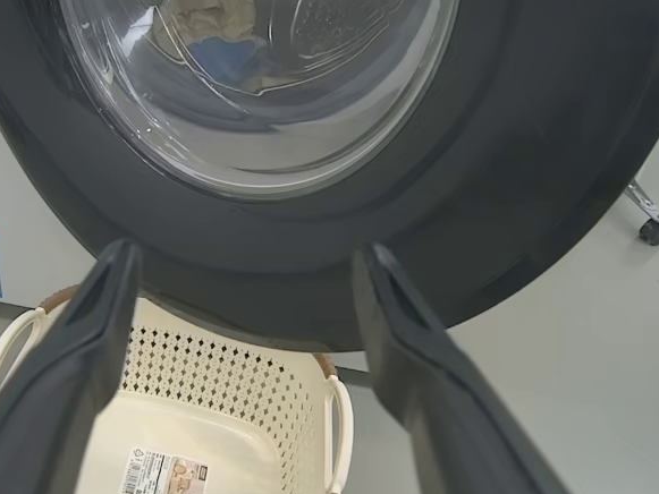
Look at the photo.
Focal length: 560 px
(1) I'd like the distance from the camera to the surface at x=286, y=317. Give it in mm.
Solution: Approx. 367 millimetres
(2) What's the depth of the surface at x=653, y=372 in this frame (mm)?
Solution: Approx. 895 millimetres
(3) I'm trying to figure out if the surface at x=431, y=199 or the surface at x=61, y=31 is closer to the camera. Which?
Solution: The surface at x=431, y=199
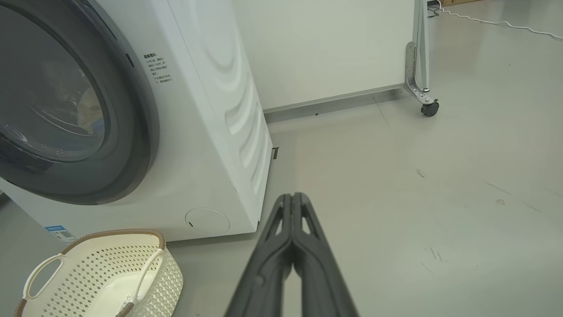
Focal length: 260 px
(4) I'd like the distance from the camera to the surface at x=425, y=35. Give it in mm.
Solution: Approx. 971 millimetres
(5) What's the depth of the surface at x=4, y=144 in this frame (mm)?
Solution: Approx. 527 millimetres
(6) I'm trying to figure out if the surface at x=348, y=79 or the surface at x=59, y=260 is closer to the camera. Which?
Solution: The surface at x=59, y=260
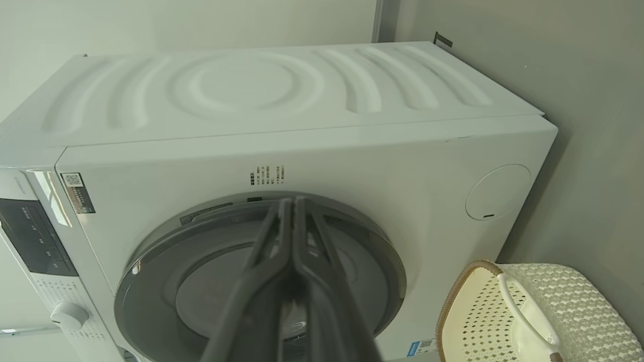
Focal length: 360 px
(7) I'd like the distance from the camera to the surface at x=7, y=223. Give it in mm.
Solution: Approx. 451 millimetres
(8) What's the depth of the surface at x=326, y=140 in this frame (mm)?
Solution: Approx. 477 millimetres
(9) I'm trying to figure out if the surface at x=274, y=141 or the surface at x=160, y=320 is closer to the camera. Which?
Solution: The surface at x=274, y=141
